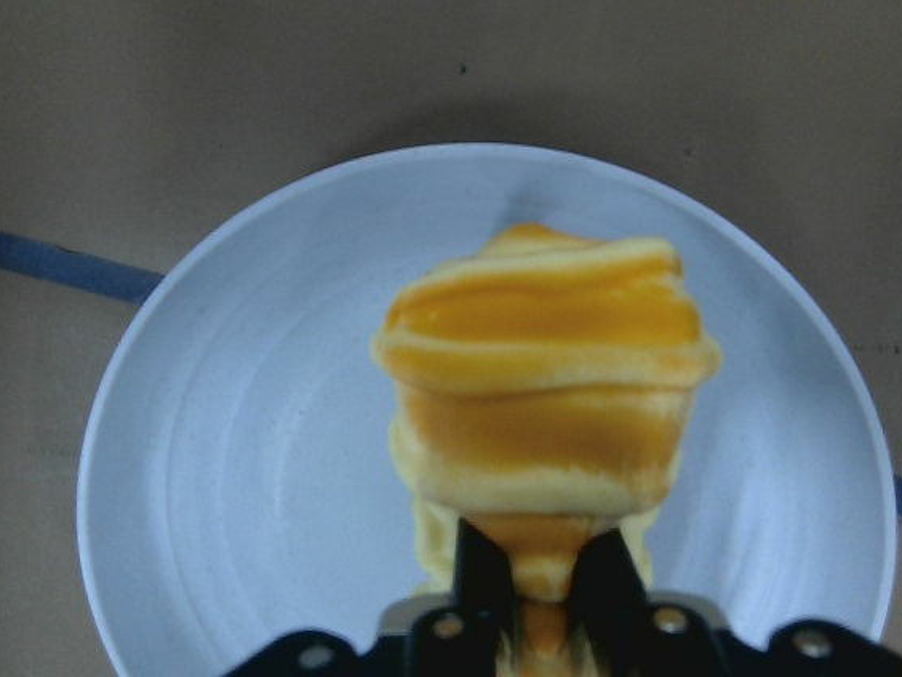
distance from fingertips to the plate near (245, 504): 0.090 meters.
